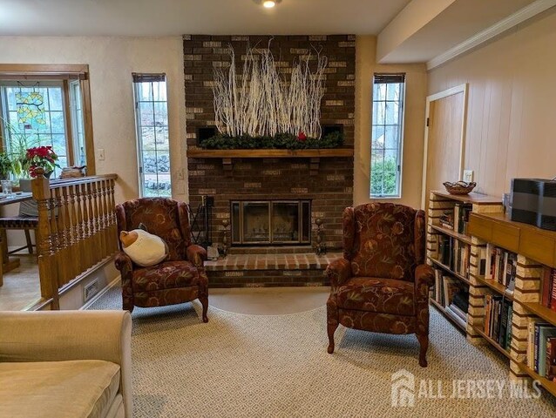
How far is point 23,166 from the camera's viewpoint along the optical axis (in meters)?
4.32

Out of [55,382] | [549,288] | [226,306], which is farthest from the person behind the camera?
[226,306]

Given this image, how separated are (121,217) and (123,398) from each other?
6.21ft

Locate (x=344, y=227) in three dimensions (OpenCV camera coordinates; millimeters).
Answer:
(524, 147, 2901)

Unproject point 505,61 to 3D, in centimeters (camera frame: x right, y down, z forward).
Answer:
(175, -113, 283)

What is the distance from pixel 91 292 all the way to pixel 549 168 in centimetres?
387

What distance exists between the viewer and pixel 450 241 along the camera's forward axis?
3.12 meters

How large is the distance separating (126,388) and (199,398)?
53cm

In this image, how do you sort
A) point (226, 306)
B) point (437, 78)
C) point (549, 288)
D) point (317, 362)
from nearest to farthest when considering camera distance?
point (549, 288) → point (317, 362) → point (226, 306) → point (437, 78)

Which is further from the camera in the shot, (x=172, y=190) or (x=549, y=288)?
(x=172, y=190)

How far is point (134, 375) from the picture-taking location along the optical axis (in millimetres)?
2322

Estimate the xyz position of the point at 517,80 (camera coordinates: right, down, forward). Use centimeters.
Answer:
(175, -94, 270)

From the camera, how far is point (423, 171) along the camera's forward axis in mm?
4402

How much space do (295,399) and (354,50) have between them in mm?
3668

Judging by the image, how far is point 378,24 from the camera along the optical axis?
385cm

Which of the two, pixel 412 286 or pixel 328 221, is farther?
pixel 328 221

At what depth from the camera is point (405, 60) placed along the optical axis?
4138 millimetres

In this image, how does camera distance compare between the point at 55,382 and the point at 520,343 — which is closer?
the point at 55,382

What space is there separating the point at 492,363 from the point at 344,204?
2.35 metres

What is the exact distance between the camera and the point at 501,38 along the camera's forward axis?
2.87m

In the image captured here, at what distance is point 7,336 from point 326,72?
379cm

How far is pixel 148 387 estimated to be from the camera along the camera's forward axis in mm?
2208

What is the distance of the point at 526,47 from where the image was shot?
8.51 ft
